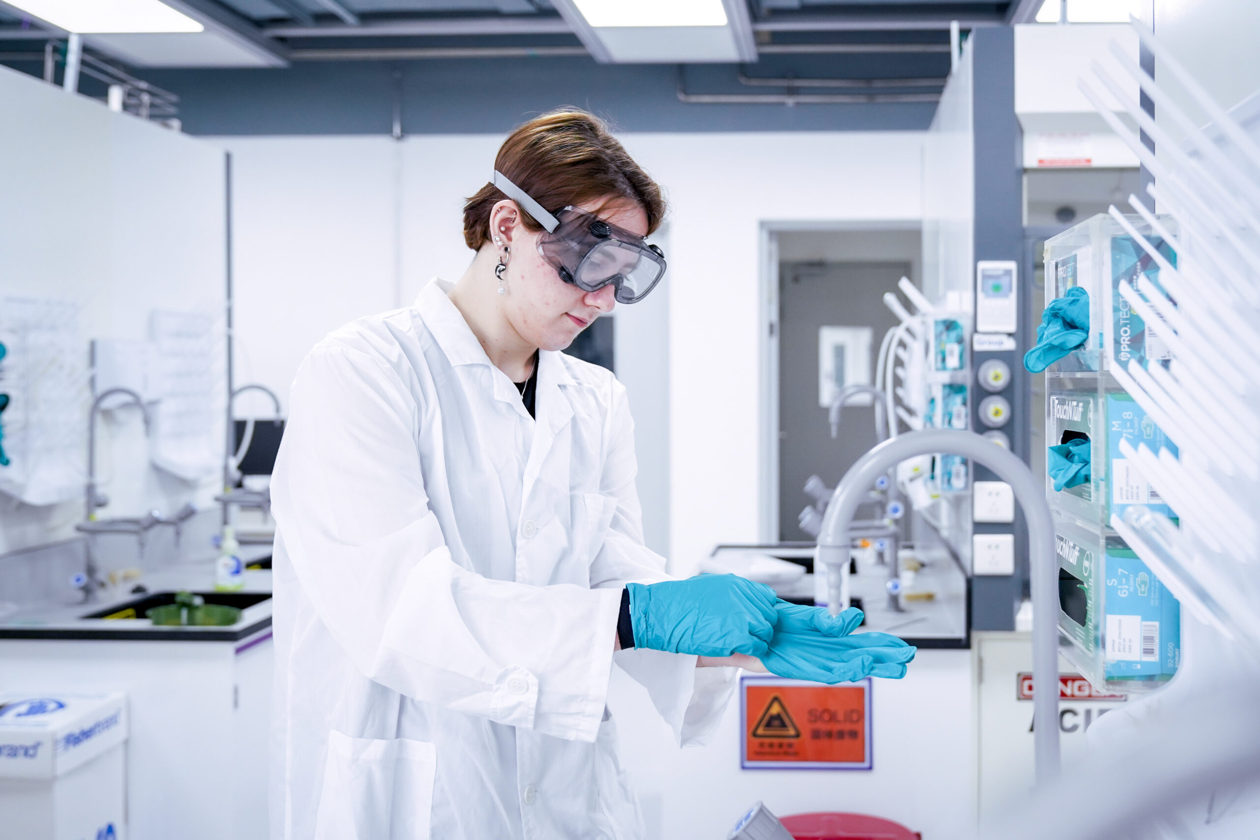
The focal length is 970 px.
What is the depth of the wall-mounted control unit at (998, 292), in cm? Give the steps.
Edges: (996, 260), (996, 332)
True size ≈ 17.4 cm
Apparent size = 332 - 260 = 72 px
Depth = focal length × true size / apparent size = 970 × 17.4 / 72 = 234.4 cm
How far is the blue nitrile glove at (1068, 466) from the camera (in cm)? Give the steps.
Edges: (1071, 440), (1070, 488)
True size ≈ 4.7 cm
Apparent size = √((1071 - 1070)² + (488 - 440)²) = 48 px
Depth = focal length × true size / apparent size = 970 × 4.7 / 48 = 95.0 cm
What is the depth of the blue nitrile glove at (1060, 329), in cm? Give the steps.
Edges: (1077, 286), (1041, 371)
True size ≈ 8.9 cm
Apparent size = √((1077 - 1041)² + (371 - 286)²) = 92 px
Depth = focal length × true size / apparent size = 970 × 8.9 / 92 = 93.8 cm
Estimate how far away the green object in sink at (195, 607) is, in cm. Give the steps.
Edges: (147, 611), (240, 610)
True size ≈ 27.2 cm
Apparent size = √((240 - 147)² + (611 - 610)²) = 93 px
Depth = focal length × true size / apparent size = 970 × 27.2 / 93 = 283.7 cm
